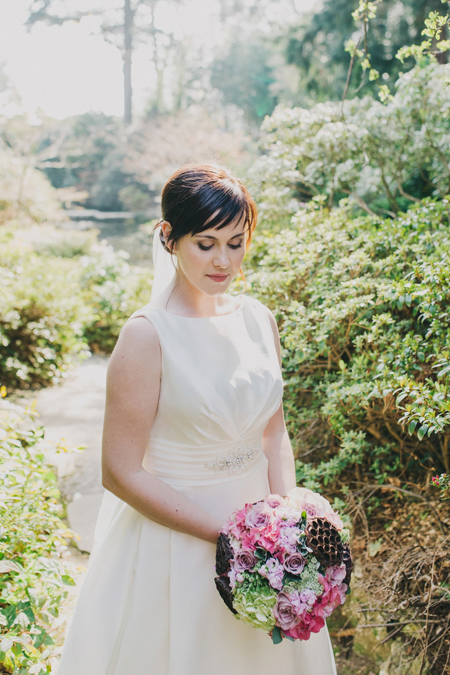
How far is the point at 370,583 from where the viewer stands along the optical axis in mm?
2332

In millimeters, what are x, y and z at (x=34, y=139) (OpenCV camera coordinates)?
(-6844, -7114, 17109)

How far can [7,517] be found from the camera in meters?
1.94

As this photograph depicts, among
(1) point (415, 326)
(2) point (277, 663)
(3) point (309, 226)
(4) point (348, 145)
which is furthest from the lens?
(4) point (348, 145)

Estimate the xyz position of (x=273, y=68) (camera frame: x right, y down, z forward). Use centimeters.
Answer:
(245, -1344, 2372)

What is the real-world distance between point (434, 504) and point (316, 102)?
9.25 metres

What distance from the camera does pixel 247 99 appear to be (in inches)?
926

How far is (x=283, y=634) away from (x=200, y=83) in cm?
2745

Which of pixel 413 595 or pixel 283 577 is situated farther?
pixel 413 595

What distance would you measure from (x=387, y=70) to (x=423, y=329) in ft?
25.2

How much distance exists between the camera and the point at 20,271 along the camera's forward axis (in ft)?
20.6

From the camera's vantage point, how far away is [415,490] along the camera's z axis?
261 cm

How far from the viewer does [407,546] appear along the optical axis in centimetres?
236

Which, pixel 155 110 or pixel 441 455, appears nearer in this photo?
pixel 441 455

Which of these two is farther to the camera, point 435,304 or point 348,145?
point 348,145

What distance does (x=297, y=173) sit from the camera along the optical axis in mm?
4141

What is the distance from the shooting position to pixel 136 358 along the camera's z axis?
1.45 meters

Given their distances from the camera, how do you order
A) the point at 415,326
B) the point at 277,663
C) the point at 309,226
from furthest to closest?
1. the point at 309,226
2. the point at 415,326
3. the point at 277,663

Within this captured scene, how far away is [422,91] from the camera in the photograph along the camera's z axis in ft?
13.0

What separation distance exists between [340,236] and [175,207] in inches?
64.5

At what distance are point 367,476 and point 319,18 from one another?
9.21 meters

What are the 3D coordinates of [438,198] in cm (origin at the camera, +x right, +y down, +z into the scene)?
(198, -128, 440)

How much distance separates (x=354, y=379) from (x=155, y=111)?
24706 millimetres
